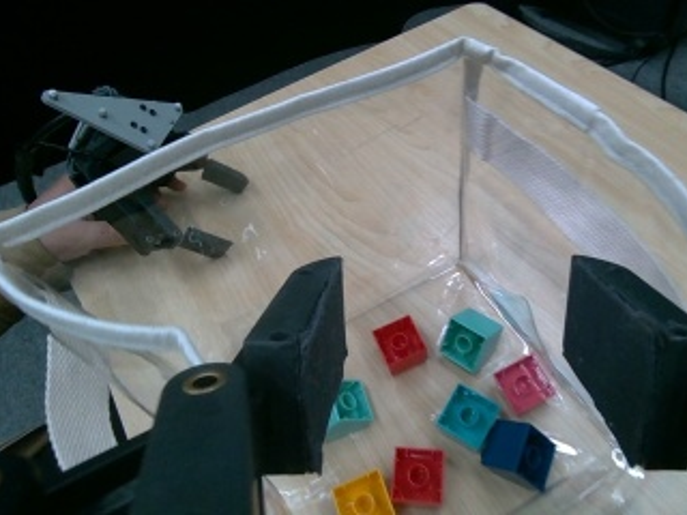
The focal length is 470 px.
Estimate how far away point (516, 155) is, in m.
0.252
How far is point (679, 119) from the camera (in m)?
0.492
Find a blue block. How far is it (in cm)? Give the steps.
Position in the image: (518, 449)
Edges: (487, 443), (551, 461)
Apparent size = sqrt((551 - 487)**2 + (461 - 443)**2) = 66 px
Physical size ~ 4.2 cm
Distance from the camera = focal length * physical size / apparent size = 470 * 4.2 / 66 = 29.9 cm
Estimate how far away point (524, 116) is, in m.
0.510
